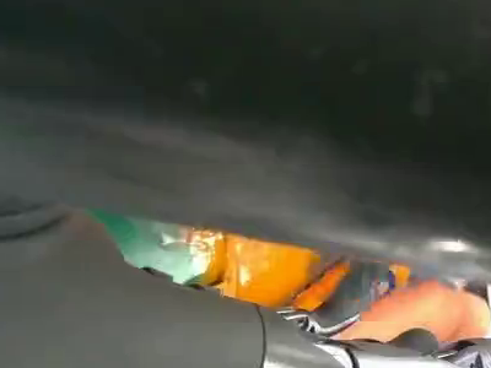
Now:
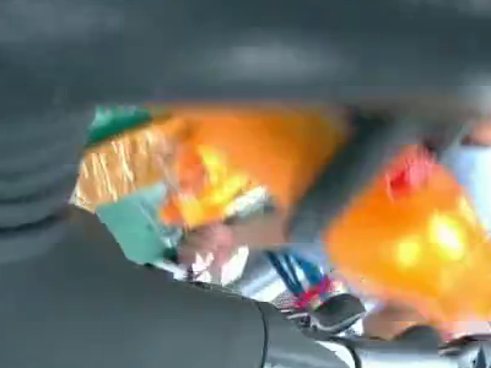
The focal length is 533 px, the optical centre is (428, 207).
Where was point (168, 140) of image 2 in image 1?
hidden
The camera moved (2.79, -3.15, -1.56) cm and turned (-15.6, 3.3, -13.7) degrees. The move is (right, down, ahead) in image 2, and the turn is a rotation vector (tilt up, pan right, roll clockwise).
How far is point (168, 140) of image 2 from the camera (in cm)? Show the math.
In image 1: hidden, so can't triangulate
Estimated depth ≈ 53.9 cm
